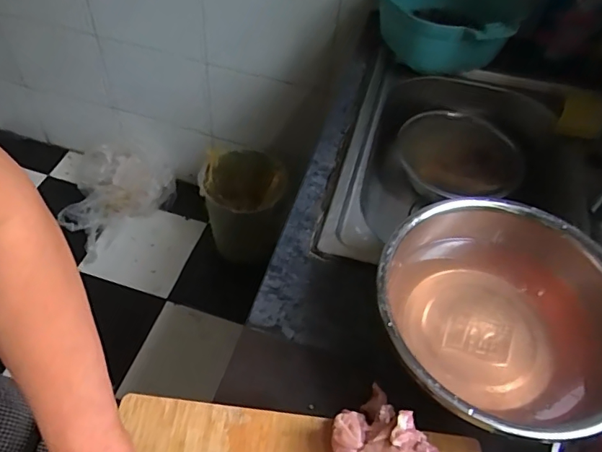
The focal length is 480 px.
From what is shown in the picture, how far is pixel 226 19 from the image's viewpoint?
108.5 cm

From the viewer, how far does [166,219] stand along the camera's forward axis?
1.474 m

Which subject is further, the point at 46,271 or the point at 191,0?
the point at 191,0

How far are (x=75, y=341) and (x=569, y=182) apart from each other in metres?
0.740

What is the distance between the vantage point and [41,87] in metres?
1.402

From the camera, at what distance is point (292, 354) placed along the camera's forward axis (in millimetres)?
539

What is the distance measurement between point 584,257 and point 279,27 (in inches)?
31.68

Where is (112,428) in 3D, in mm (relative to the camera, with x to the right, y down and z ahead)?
(-147, 158, 365)

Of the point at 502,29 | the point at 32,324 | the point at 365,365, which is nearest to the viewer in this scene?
the point at 32,324

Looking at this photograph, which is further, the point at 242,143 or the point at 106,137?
the point at 106,137

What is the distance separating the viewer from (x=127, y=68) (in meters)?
1.314

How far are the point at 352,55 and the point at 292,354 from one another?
29.53 inches

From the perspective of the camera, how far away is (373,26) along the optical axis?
99.1 centimetres

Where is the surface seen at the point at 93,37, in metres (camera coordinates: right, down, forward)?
(-0.562, -0.509, 1.272)

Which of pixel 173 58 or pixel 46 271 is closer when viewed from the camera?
pixel 46 271

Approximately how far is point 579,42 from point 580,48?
1.0cm

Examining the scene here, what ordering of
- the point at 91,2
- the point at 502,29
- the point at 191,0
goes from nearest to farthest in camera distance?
the point at 502,29
the point at 191,0
the point at 91,2

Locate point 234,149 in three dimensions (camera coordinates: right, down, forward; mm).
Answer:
(-189, -218, 1352)

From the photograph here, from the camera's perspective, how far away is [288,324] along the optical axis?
0.552m

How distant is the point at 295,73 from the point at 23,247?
3.081 feet

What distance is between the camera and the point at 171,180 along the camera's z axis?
1.488 metres

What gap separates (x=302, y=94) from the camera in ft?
3.838

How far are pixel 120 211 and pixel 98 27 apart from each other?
1.700 feet
